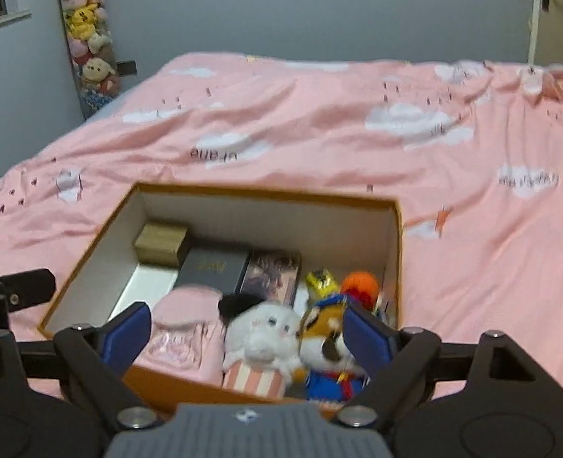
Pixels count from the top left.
shallower of the dark book at x=211, y=268 and the tiger plush at x=329, y=344	tiger plush
the glossy picture card at x=271, y=276 camera range (centimetres)	42.2
the spot at pixel x=221, y=55 camera depth (centimetres)	124.7
farther target (the fluffy white plush at x=261, y=338, the orange knitted ball at x=359, y=286)	orange knitted ball
the fluffy white plush at x=261, y=338–the dark book at x=211, y=268 distance (centimetres)	13.7
